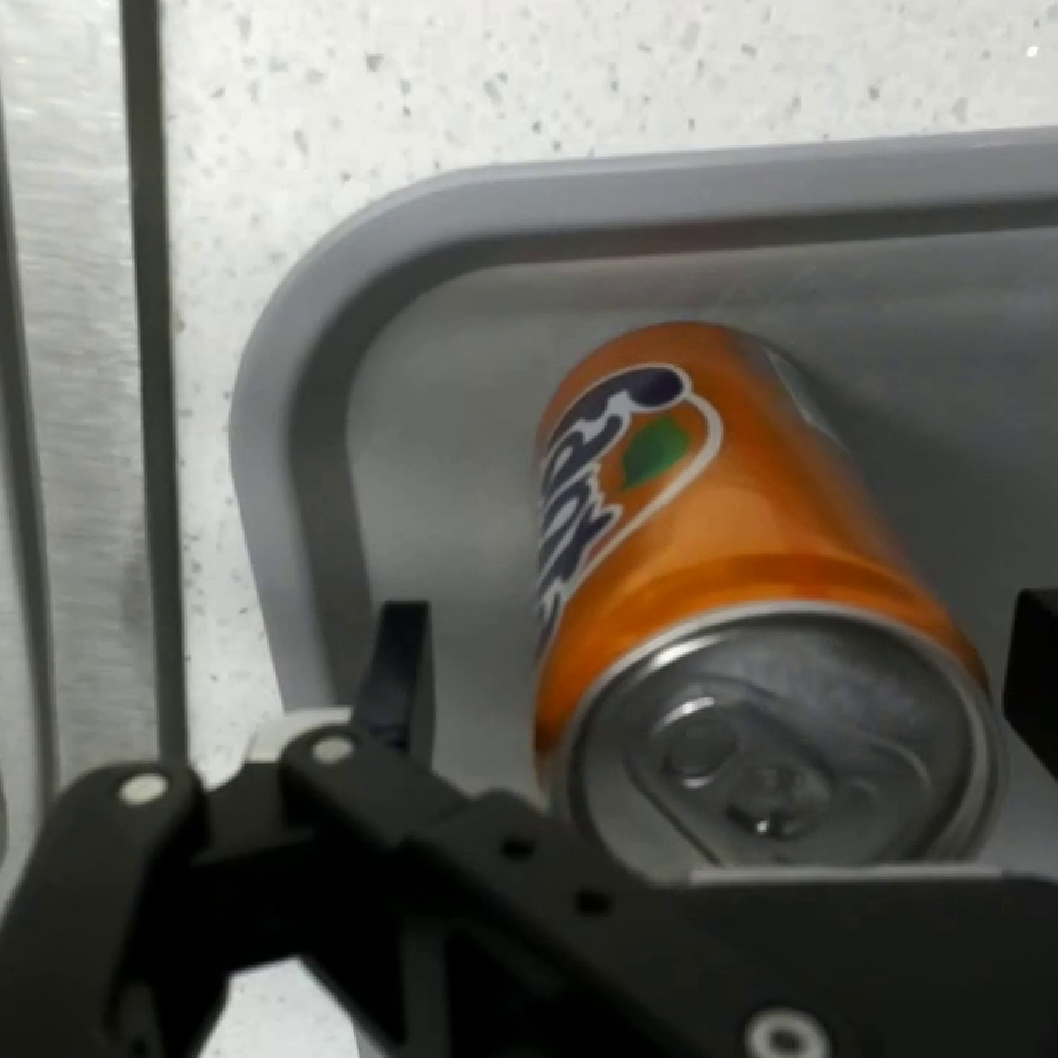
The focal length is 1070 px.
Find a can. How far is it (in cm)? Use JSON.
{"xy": [767, 717], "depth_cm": 12.7}
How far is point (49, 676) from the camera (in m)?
0.253
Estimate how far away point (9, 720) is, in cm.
25.9
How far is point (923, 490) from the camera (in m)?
0.224
